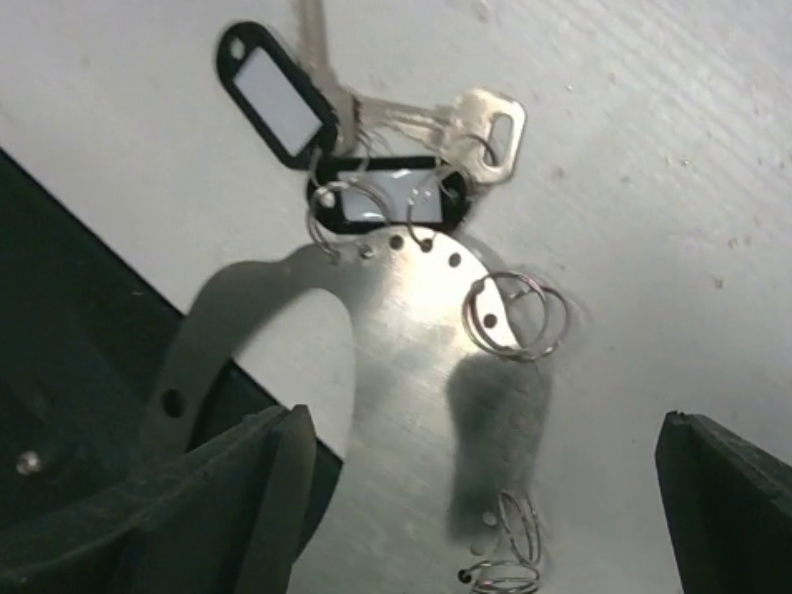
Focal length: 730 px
Input: How far away from the viewer does the silver key seen at (470, 132) sit?
Output: around 7.8 inches
